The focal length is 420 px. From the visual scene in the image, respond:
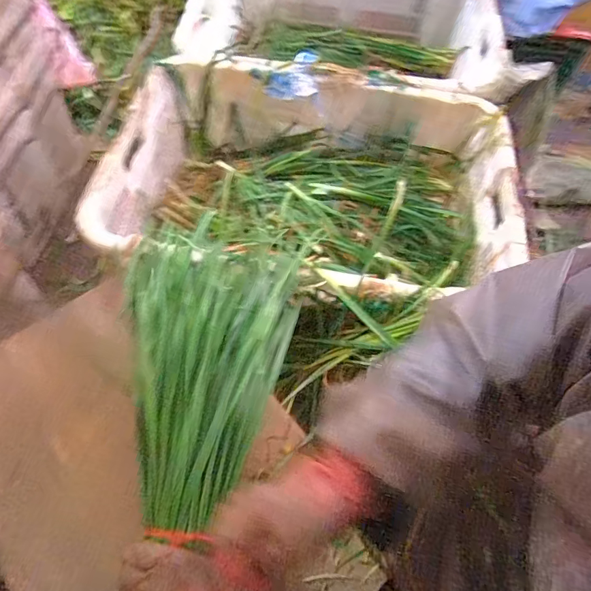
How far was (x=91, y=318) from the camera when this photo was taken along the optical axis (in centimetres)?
54.1

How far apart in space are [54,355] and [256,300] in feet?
0.862

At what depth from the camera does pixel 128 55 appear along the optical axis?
1.187 meters

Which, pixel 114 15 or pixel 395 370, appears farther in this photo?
pixel 114 15

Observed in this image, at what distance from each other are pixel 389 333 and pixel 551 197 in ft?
2.659

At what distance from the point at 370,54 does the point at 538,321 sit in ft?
3.550

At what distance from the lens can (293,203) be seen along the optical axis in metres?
0.770

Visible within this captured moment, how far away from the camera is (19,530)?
0.436 meters

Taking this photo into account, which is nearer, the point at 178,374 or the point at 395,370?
the point at 395,370

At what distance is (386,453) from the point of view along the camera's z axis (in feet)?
0.981

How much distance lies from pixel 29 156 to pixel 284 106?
0.598 m

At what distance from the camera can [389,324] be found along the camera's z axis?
58.5 centimetres

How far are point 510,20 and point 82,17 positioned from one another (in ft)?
3.709

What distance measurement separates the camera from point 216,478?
1.299ft

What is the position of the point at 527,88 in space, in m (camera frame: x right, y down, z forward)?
(0.448, -0.400, 0.814)

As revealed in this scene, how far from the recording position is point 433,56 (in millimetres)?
1136

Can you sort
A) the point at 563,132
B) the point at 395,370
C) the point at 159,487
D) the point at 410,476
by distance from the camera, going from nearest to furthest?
1. the point at 410,476
2. the point at 395,370
3. the point at 159,487
4. the point at 563,132

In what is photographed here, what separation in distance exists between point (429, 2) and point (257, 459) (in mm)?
1194

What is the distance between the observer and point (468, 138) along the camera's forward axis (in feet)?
2.772

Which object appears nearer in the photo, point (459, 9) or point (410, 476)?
point (410, 476)

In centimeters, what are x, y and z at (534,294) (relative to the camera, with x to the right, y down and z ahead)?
(16.5, -0.1, 29.2)

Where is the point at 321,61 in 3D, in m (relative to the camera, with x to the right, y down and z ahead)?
(0.049, -0.439, 0.790)

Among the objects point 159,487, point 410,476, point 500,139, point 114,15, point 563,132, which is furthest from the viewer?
point 563,132
